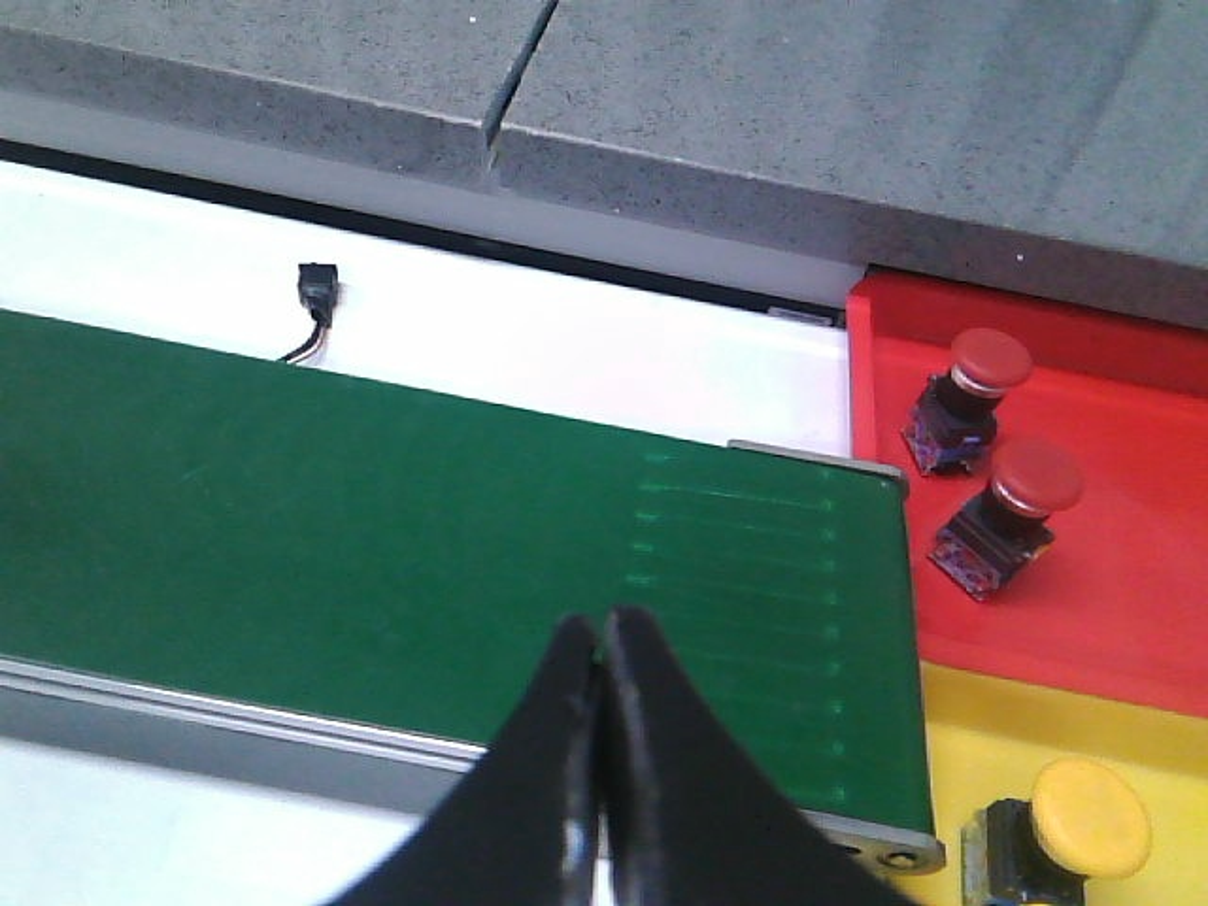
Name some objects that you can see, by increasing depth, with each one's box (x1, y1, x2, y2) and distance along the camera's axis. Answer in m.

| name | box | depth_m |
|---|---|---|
| green rectangular panel | [0, 313, 931, 832] | 0.343 |
| yellow tray | [897, 664, 1208, 906] | 0.391 |
| red tray | [847, 274, 1208, 717] | 0.440 |
| black cable connector | [279, 262, 338, 364] | 0.514 |

